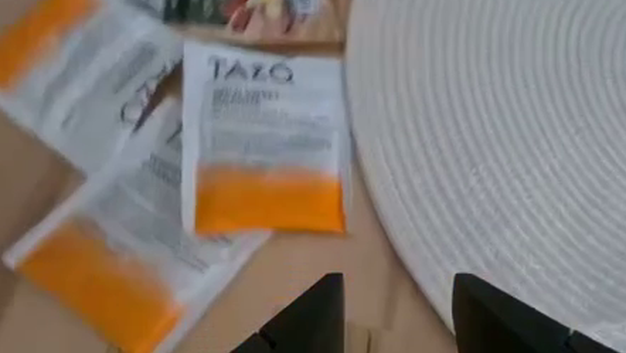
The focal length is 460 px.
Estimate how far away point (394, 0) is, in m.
0.218
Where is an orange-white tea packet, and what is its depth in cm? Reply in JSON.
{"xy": [75, 64], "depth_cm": 18.2}
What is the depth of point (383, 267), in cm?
17.2
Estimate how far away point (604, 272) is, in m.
0.179
